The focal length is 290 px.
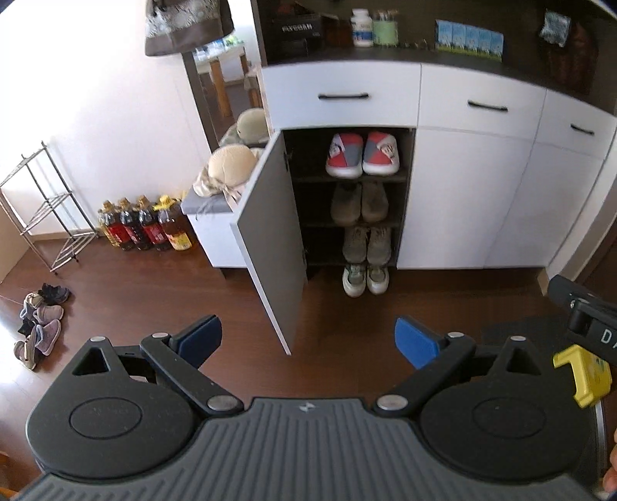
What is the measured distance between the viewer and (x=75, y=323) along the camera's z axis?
1212 millimetres

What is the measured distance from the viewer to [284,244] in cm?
76.1

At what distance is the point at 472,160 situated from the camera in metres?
0.685

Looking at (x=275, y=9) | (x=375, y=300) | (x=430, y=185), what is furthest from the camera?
(x=375, y=300)

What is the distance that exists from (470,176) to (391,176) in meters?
0.243

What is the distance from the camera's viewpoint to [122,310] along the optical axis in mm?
1250

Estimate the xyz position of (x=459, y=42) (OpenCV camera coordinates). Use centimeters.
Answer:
(47.4, -67.7, 63.4)

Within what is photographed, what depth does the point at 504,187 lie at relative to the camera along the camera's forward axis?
73.2cm

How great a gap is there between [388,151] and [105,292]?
158.6 centimetres

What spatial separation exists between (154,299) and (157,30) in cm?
118.1

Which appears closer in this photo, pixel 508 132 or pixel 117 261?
pixel 508 132

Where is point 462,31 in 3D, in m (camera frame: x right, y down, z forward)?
(0.481, -0.704, 0.603)

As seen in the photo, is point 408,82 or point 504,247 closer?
point 408,82

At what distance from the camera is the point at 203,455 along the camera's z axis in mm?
46

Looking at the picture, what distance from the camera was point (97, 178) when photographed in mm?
1205

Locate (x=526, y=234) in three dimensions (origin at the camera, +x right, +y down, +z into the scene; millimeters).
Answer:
(819, -79, 868)

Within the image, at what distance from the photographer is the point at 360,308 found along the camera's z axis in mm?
1148

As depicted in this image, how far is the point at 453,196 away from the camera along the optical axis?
792 mm

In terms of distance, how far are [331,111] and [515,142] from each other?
1.707 feet

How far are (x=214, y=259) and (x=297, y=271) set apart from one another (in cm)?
38.0

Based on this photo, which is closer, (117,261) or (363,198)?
(363,198)

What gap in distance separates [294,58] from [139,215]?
110.7 centimetres

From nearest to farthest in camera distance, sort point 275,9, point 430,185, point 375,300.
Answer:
point 275,9 < point 430,185 < point 375,300
